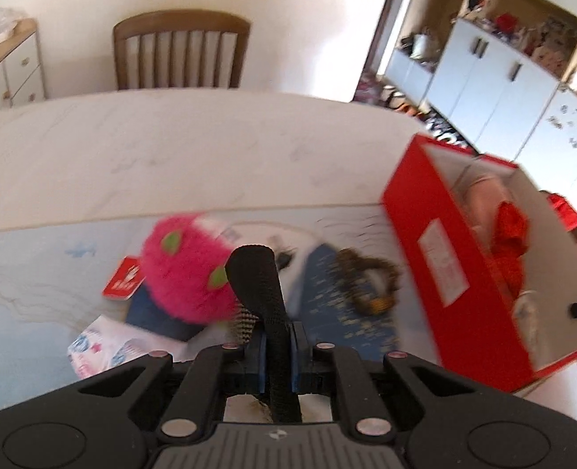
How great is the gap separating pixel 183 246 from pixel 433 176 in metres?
0.240

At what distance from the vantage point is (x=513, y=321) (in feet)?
0.640

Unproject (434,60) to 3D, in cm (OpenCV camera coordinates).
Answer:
(122.0, -146.0, 232.8)

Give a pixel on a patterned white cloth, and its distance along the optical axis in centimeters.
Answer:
(103,348), 22.4 centimeters

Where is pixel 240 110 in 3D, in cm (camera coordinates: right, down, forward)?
(-7.4, -19.6, 50.0)

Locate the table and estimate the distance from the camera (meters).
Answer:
[148, 155], 0.389 meters

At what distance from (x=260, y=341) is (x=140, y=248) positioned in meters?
0.228

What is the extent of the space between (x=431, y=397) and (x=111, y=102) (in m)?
0.567

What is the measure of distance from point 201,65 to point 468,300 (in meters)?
1.091

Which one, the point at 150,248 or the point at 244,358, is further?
the point at 150,248

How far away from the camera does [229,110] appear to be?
493 millimetres

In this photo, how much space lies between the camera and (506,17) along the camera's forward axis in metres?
1.681

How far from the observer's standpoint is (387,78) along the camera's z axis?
9.196 feet

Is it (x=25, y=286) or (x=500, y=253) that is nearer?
(x=25, y=286)

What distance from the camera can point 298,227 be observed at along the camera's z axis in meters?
0.359

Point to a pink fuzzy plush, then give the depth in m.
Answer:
(183, 279), 0.208 m

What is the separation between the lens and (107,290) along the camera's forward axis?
257mm

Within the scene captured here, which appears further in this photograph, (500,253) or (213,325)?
(500,253)

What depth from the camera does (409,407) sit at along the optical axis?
7.1 centimetres

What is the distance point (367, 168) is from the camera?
1.528ft

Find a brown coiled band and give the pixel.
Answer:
(369, 279)
